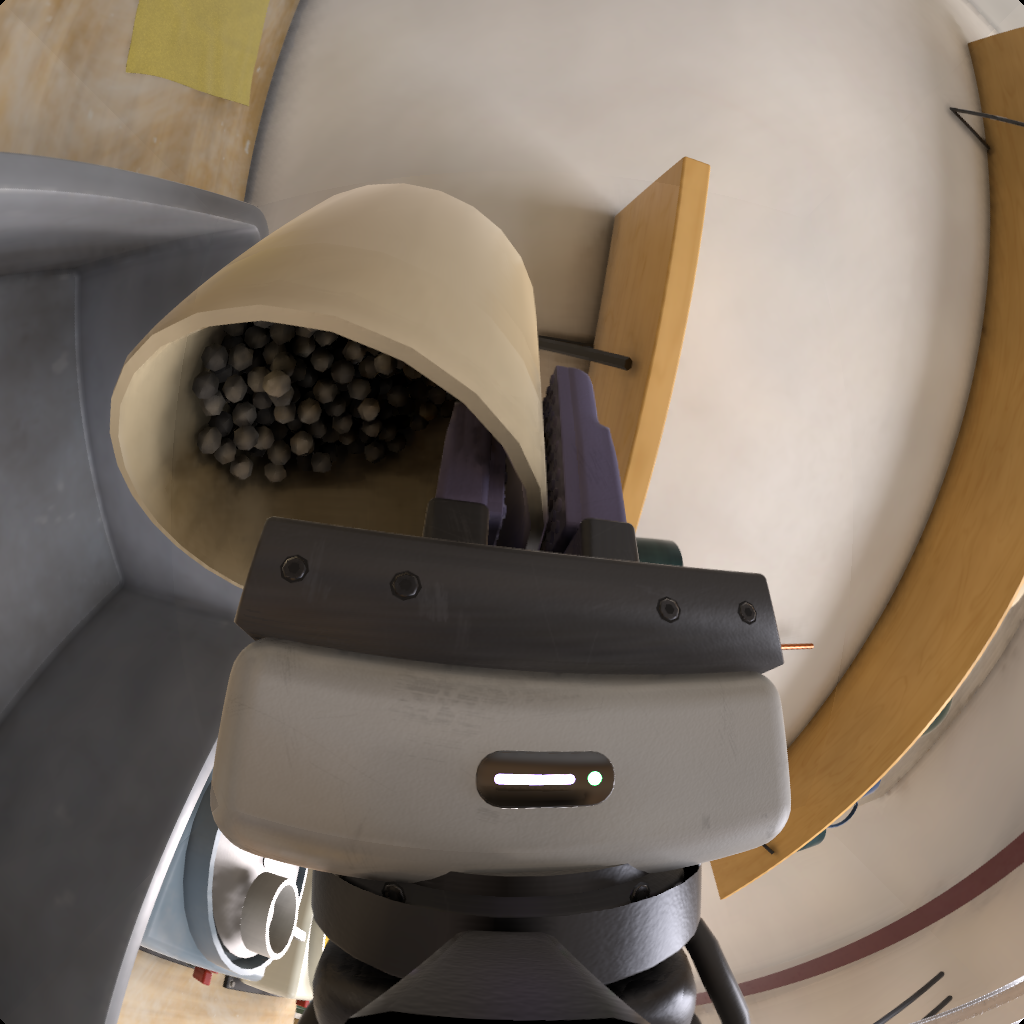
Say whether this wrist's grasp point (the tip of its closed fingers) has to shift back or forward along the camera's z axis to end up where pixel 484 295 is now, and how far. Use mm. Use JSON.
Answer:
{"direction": "back", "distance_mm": 44}

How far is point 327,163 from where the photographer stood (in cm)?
34.1

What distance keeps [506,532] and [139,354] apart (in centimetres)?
9.6

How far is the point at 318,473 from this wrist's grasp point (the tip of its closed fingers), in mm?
84

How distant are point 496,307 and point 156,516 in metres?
0.10

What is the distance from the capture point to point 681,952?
0.04 m

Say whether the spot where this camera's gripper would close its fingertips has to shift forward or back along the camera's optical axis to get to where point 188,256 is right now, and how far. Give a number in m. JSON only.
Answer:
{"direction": "forward", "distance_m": 0.050}

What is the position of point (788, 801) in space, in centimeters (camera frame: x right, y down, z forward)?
(4.7, 4.9, 5.2)

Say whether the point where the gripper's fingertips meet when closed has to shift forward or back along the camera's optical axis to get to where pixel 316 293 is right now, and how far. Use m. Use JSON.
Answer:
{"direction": "back", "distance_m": 0.074}

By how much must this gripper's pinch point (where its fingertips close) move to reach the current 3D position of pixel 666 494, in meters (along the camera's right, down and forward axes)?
(0.190, 0.009, 0.389)

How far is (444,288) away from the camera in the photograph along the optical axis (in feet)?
0.24

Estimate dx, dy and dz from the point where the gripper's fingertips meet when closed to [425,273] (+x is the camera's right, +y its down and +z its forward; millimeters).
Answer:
(-18, -13, -56)

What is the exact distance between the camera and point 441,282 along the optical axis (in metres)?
0.07

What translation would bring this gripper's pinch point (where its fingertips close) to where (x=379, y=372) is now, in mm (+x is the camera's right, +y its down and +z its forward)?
(-51, -21, 22)

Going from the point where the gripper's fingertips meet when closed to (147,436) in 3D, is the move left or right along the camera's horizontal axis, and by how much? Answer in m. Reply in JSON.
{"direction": "left", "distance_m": 0.095}

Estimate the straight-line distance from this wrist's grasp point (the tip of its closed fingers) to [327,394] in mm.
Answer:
64

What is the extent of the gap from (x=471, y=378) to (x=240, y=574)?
106 millimetres

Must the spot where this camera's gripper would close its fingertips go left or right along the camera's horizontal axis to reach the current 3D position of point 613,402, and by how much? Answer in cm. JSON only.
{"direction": "right", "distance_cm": 8.1}

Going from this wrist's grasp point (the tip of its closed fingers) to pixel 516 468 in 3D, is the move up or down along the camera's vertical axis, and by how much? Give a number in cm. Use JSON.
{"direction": "down", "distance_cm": 2.3}

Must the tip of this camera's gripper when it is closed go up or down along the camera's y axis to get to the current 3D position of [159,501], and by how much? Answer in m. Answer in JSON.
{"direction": "down", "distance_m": 0.028}
